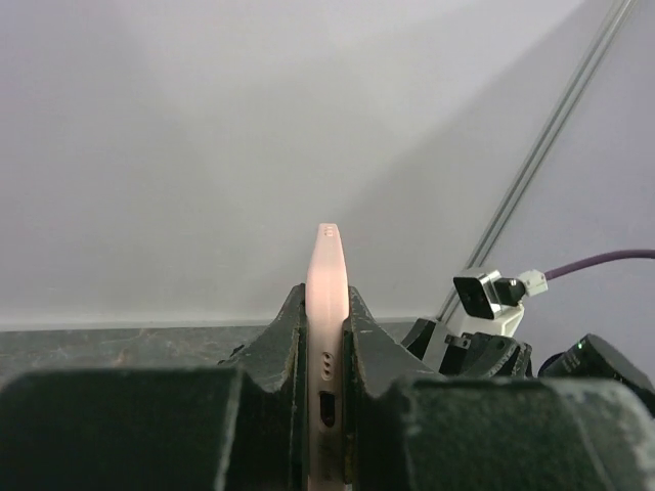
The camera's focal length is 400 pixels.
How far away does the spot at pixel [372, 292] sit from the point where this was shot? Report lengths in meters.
0.926

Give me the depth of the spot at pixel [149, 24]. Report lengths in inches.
19.2

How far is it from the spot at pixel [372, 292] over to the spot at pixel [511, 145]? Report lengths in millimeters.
448

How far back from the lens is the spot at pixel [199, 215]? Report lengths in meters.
0.645

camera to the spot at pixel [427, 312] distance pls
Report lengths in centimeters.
106.8

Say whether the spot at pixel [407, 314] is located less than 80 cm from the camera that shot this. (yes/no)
No

